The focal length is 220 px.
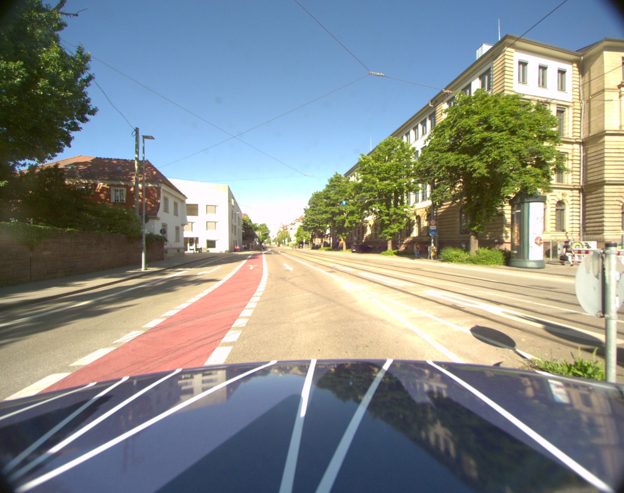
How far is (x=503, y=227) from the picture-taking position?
19960 millimetres

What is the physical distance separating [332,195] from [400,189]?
57.0 feet

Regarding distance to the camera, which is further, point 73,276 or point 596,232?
point 596,232

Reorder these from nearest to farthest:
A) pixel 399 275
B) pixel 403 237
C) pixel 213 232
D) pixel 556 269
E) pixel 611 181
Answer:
1. pixel 399 275
2. pixel 556 269
3. pixel 611 181
4. pixel 403 237
5. pixel 213 232

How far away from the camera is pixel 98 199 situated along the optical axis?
71.8 ft

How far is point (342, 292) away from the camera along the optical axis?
308 inches

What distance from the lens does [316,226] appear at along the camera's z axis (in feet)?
189

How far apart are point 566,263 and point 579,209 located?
41.9 feet

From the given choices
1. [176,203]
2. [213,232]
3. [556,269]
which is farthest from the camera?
[213,232]

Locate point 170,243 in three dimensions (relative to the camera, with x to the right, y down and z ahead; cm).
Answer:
(-1661, -35, 2663)

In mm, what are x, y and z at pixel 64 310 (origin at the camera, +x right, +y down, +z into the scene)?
(-7263, 1872, 6651)

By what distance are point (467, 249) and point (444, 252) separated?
1912 millimetres

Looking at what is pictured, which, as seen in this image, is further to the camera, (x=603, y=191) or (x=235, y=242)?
(x=235, y=242)

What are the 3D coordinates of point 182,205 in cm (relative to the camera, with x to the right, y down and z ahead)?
(-1745, -551, 3042)

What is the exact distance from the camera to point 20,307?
6.80 m

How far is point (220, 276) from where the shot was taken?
12448 mm

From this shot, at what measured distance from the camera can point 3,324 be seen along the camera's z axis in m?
5.57

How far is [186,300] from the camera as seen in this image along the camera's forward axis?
7.37 m

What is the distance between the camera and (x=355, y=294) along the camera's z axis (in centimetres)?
749

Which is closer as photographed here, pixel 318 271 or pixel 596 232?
pixel 318 271

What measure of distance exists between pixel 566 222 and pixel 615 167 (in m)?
5.54

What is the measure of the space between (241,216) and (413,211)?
5321 centimetres

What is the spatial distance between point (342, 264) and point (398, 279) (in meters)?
7.93
